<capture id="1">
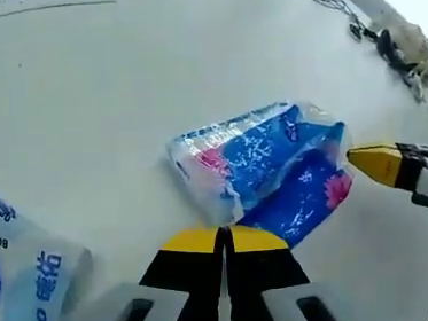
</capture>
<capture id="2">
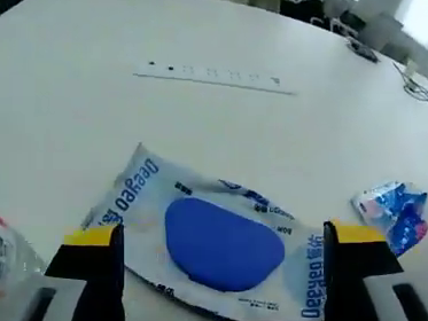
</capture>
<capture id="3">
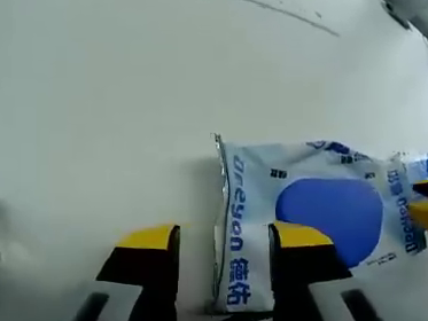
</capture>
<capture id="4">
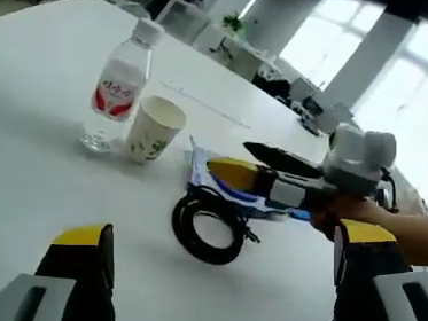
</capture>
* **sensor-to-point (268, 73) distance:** 300.9cm
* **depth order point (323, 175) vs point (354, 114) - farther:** point (354, 114)
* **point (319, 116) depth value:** 241.6cm
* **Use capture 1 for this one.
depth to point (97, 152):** 15.0cm
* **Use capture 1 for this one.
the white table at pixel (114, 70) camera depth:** 18.7cm
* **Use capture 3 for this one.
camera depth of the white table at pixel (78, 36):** 16.7cm
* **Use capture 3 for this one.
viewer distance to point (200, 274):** 13.4cm
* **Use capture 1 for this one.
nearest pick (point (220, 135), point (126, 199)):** point (126, 199)
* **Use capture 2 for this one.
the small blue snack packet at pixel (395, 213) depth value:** 23.4cm
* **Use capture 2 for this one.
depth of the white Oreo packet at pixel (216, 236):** 20.8cm
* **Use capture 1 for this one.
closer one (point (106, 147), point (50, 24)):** point (106, 147)
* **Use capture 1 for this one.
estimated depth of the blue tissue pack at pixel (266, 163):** 16.3cm
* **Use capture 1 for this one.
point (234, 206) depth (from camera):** 14.0cm
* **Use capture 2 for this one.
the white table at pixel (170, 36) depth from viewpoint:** 46.0cm
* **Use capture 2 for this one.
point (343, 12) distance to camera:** 204.4cm
